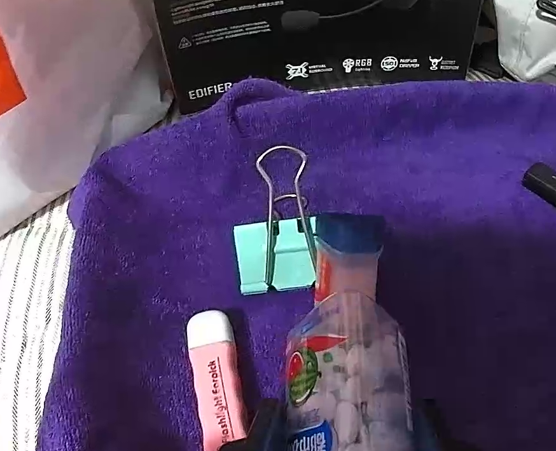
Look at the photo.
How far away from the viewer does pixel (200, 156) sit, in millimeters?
Approximately 180 mm.
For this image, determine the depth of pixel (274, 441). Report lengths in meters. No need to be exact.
Approximately 0.09 m.
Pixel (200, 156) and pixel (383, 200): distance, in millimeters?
Approximately 88 mm.
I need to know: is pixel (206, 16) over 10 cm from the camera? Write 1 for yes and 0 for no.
1
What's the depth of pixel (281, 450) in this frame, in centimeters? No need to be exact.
Approximately 9 cm.
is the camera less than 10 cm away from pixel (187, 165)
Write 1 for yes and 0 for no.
0
